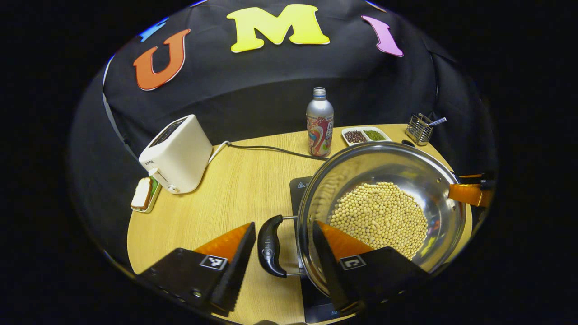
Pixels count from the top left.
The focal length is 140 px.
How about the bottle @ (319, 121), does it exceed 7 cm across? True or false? False
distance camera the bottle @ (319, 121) The camera is 272 mm from the bottle @ (319, 121).
